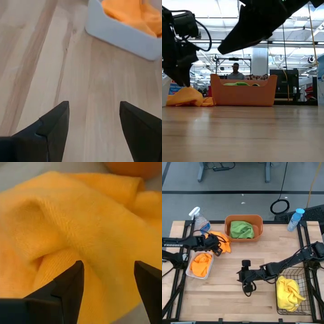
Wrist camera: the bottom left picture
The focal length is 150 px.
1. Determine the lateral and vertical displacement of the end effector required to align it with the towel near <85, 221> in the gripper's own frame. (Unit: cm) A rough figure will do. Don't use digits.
two centimetres left / three centimetres up
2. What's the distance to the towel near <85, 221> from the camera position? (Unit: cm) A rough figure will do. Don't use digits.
thirteen centimetres
